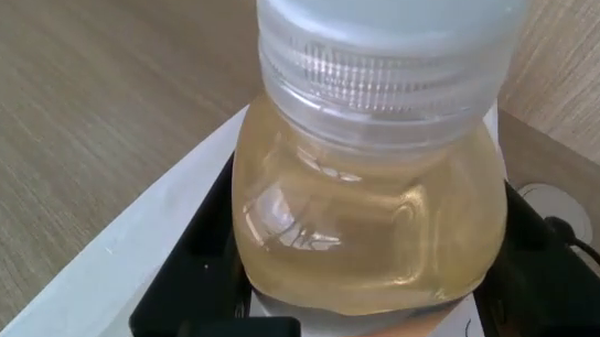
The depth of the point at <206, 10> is 15.3 in.
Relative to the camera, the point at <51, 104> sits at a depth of 12.0 in.
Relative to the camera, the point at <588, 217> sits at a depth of 10.0 in.
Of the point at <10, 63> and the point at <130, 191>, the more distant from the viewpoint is the point at <10, 63>.
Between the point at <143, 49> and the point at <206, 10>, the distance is 3.3 in.
